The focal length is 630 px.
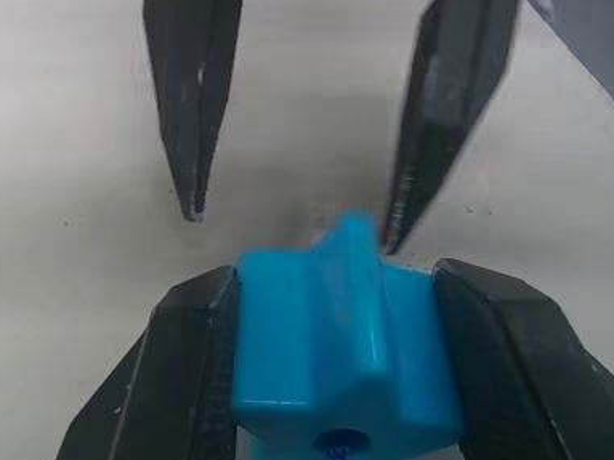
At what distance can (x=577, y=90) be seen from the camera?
0.174 meters

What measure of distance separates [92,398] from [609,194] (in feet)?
0.396

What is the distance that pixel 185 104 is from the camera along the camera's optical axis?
0.114m

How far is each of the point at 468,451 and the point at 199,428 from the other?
0.037 m

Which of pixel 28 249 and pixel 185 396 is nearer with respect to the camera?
pixel 185 396

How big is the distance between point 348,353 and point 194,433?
23 mm

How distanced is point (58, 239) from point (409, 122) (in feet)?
0.239

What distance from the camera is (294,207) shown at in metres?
0.134

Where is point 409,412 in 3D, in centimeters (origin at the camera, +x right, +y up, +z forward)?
(1.3, -2.3, 8.0)

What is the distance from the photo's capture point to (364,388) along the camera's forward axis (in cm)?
7.6

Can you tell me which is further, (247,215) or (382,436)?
(247,215)

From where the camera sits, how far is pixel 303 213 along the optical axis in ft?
0.434

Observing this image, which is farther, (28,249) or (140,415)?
(28,249)

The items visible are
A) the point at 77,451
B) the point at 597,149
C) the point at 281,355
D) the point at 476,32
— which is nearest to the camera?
the point at 77,451

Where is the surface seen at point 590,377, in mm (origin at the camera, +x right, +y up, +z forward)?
(30, -16, 68)

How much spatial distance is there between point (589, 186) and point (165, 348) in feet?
0.364

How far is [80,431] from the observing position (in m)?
0.064

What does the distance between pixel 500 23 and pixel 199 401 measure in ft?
0.268

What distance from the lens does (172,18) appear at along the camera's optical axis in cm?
11.2

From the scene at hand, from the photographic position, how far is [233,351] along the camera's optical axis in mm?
83

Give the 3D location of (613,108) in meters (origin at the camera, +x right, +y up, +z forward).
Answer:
(0.081, 0.032, 0.170)

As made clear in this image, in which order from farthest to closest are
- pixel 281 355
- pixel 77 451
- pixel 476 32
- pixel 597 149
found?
pixel 597 149
pixel 476 32
pixel 281 355
pixel 77 451

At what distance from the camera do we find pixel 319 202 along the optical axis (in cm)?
13.4
